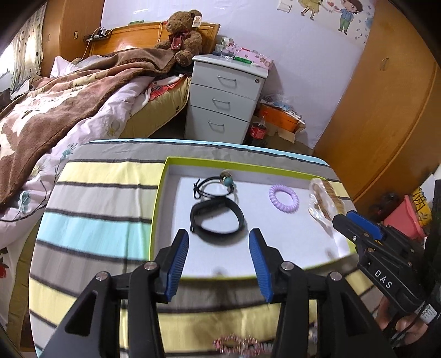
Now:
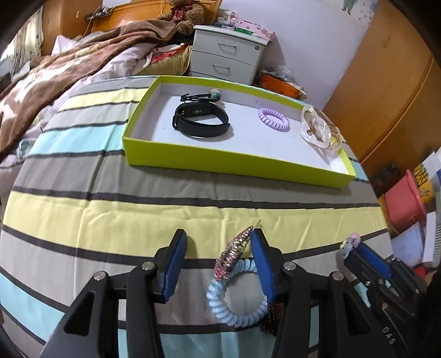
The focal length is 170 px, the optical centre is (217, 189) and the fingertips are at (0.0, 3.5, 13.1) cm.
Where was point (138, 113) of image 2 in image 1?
[156, 216]
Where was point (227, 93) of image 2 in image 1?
[238, 173]
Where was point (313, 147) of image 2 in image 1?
[320, 221]
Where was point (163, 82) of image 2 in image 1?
[171, 163]
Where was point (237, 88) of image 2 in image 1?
[248, 167]
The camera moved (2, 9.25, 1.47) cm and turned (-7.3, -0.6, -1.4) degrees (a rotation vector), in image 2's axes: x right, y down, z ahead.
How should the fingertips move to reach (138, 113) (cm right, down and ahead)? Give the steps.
In image 1: (156, 216)
Lens distortion: too large to triangulate
Depth by eye ≈ 14.9 cm
Right of the camera ≈ -8.2 cm
Down from the camera ≈ -7.9 cm
From the fingertips = (right, down, depth) - fingertips = (-8.2, -7.9, 14.9) - (0.0, 3.5, 13.1) = (-8.2, -11.4, 1.8) cm
Between the fingers? no
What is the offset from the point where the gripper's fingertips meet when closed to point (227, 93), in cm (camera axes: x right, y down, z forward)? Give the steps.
In image 1: (238, 173)
Lens distortion: too large to triangulate
Depth by eye ≈ 22.8 cm
Right of the camera ≈ 1.4 cm
Down from the camera ≈ -14.7 cm
From the fingertips = (right, down, depth) - fingertips = (1.4, -14.7, 22.8) - (0.0, 3.5, 13.1) = (1.4, -18.2, 9.7) cm
Between the fingers? no
